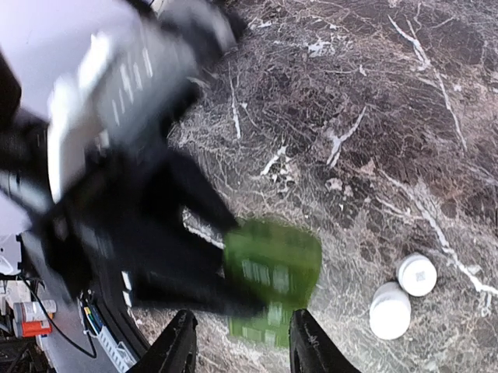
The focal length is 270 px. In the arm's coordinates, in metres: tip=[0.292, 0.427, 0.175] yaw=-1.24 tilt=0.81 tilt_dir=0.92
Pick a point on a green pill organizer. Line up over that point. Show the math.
Green pill organizer: pixel (274, 258)
Going straight down, the gripper lands at: (271, 307)
Error right in the image ≈ 0.010 m
Error up in the image ≈ 0.026 m
Image right, in the arm's axes = (cos(yaw), sin(yaw)) = (cos(-1.24), sin(-1.24)) = (0.325, -0.946)
Image up, in the arm's axes = (-sin(yaw), cos(yaw)) = (0.946, 0.325)
Move = error right × image right + error up × image up = 0.010 × (0.325, -0.946) + 0.026 × (0.946, 0.325) = (0.028, -0.001) m
Goal = tip + move = (0.292, 0.427) + (0.028, -0.001) = (0.320, 0.426) m
Length of the move = √(0.028² + (-0.001)²) = 0.028 m
Lined up before the move (within 0.02 m)? 0.028 ≥ 0.02, so no
